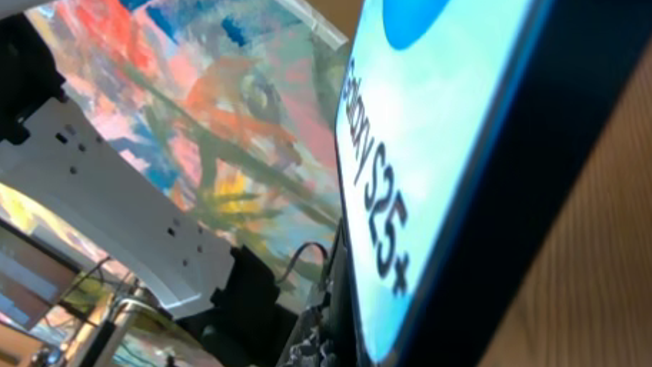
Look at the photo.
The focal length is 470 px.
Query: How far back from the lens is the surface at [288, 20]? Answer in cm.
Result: ~84.6 centimetres.
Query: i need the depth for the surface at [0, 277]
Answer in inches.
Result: ~71.0 inches.
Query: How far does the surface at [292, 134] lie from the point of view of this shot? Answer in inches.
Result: ~41.6 inches.
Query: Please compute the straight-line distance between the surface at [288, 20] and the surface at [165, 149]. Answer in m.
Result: ~0.561 metres.
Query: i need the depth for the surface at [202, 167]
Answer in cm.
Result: ~124.0 centimetres.
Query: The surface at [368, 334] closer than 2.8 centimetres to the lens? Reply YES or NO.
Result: NO.
